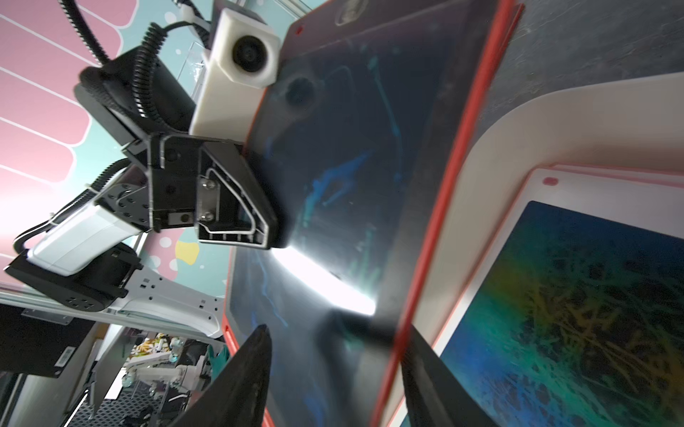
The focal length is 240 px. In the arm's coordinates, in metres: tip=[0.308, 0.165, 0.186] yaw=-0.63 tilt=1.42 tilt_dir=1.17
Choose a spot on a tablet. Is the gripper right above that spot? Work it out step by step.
Tablet: at (559, 343)
Where the gripper would land: (355, 348)
Error right in the picture ≈ 0.027 m
Error up in the picture ≈ 0.024 m
Picture right, in the arm's axes = (cos(yaw), sin(yaw)) = (cos(-0.63), sin(-0.63)) = (0.808, -0.589)
Picture up, in the arm's axes = (-sin(yaw), cos(yaw)) = (0.589, 0.808)
Move = error right · picture right + error up · picture up = 0.027 · (0.808, -0.589) + 0.024 · (0.589, 0.808) = (0.036, 0.003) m
Goal = tip + move = (0.308, 0.165) + (0.036, 0.003) = (0.344, 0.168) m
Distance to move = √(0.036² + 0.003²) = 0.036 m
Lined up (within 0.02 m)? 0.036 ≥ 0.02, so no
